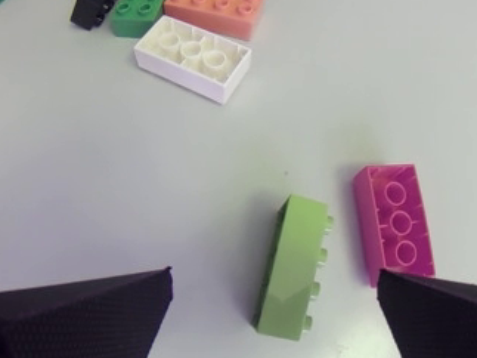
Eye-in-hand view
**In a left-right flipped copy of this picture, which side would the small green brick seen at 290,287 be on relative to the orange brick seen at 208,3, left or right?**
left

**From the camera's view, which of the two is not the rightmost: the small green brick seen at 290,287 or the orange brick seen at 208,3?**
the orange brick

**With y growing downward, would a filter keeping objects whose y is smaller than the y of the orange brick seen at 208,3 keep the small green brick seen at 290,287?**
no

